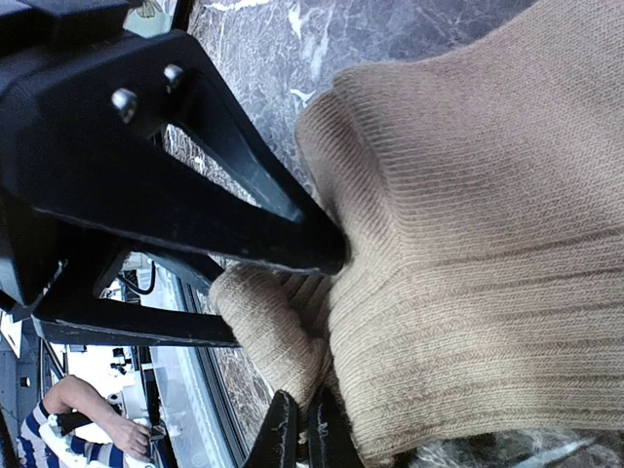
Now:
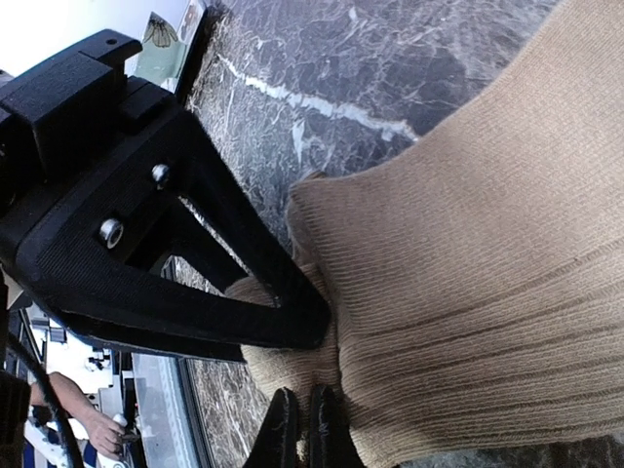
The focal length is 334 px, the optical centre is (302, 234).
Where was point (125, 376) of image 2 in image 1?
[144, 368]
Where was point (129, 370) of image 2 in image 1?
[148, 363]
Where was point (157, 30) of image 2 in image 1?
[141, 3]
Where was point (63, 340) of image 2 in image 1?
[83, 350]
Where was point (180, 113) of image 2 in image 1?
moved
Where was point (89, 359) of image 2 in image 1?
[111, 365]
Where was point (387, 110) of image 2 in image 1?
out of view
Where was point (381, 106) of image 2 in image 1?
out of view
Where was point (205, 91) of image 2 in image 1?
hidden
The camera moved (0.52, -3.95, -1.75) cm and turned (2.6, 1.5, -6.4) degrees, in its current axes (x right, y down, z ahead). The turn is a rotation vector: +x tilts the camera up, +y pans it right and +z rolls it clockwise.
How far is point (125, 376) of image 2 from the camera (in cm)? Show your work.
In image 1: (144, 368)
Lens distortion: too large to triangulate
Depth by eye ≈ 66.8 cm
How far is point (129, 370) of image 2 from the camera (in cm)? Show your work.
In image 1: (148, 363)
Lens distortion: too large to triangulate
Depth by eye ≈ 70.0 cm
